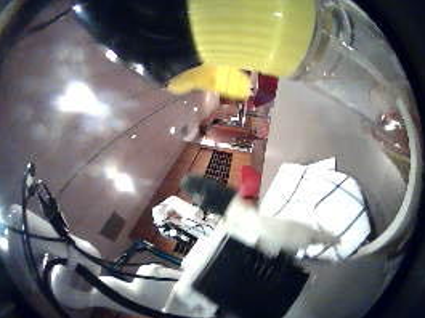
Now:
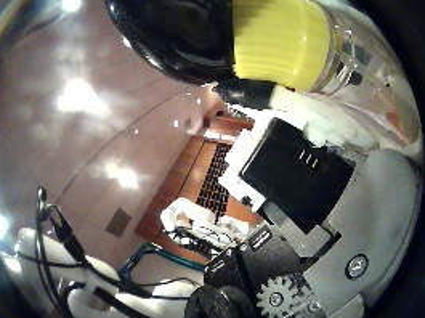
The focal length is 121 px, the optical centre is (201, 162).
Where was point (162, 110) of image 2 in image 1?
[161, 115]
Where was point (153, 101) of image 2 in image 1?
[152, 107]
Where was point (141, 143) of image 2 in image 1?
[140, 147]
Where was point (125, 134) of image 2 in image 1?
[124, 137]
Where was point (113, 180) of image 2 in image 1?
[110, 181]
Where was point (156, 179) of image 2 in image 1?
[152, 183]
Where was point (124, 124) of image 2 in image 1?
[123, 127]
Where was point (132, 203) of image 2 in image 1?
[128, 206]
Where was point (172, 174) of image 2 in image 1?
[168, 180]
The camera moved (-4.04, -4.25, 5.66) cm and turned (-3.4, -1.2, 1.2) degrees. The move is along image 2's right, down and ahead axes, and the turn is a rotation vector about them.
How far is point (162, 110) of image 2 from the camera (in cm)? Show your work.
Same point in image 1: (161, 115)
Lens distortion: too large to triangulate
Depth by eye ≈ 305.5 cm
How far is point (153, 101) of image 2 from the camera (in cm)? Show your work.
Same point in image 1: (152, 107)
Lens distortion: too large to triangulate
Depth by eye ≈ 263.9 cm
